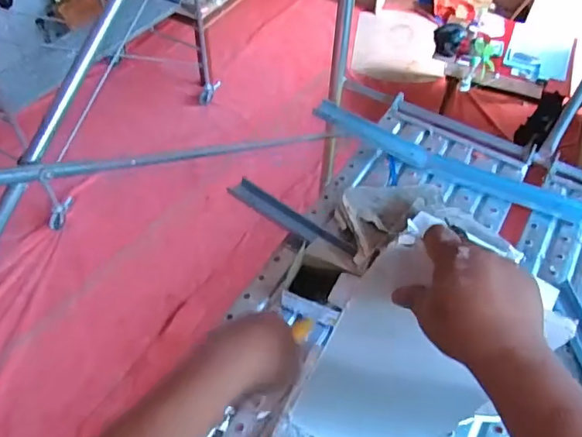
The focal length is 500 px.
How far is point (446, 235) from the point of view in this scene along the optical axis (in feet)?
1.34

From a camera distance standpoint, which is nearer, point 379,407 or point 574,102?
point 379,407

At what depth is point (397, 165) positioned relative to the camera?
46.64 inches

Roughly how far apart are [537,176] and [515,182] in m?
0.06

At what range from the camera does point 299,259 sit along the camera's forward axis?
35.81 inches

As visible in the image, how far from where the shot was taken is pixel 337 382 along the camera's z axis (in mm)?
834

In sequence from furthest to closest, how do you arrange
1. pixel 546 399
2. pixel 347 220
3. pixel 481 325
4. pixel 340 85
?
pixel 340 85, pixel 347 220, pixel 481 325, pixel 546 399

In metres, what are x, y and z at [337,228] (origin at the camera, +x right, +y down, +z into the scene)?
(0.098, 0.022, 1.051)

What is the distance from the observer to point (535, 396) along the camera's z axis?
0.32m

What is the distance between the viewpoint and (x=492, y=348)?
0.35 m

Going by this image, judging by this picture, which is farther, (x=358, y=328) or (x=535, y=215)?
(x=535, y=215)

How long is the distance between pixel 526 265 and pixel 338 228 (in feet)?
1.30

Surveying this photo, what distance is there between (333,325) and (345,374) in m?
0.08

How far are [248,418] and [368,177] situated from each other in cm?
60.2

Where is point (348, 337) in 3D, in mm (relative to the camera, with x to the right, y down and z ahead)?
(99, 205, 855)

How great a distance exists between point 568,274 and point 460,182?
302mm

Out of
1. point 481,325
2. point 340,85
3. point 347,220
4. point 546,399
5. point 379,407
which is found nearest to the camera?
point 546,399

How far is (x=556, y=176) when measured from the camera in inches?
46.97

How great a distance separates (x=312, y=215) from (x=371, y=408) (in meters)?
0.43

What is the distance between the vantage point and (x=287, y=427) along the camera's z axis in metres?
0.78

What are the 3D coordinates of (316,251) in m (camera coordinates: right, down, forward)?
(0.048, 0.061, 0.916)

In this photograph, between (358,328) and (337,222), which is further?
(337,222)

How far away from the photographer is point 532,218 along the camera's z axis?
1.10 m
